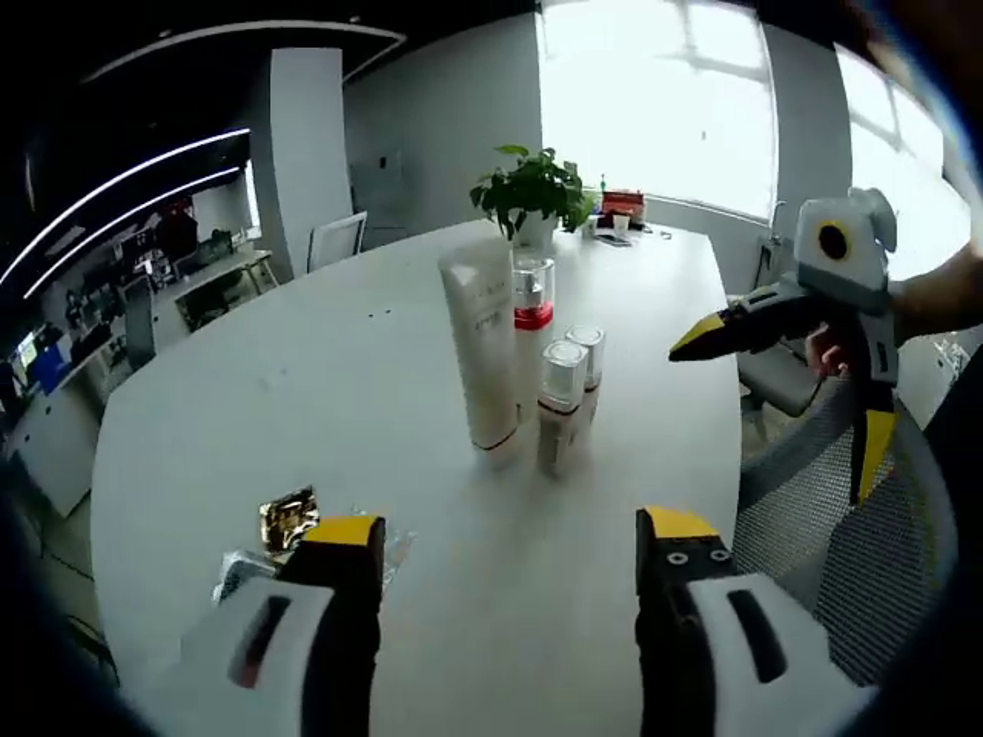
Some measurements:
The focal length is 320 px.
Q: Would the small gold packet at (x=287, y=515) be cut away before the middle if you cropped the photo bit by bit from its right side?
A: No
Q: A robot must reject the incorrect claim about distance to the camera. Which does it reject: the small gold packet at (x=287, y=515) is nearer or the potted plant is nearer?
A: The potted plant is nearer
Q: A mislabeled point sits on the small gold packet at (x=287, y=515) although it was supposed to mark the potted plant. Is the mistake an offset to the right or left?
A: Left
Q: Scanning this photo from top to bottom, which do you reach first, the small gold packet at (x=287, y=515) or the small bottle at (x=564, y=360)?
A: The small bottle
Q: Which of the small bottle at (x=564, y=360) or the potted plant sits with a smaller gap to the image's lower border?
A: The small bottle
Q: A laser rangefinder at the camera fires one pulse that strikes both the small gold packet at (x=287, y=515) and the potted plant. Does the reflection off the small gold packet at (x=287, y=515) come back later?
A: No
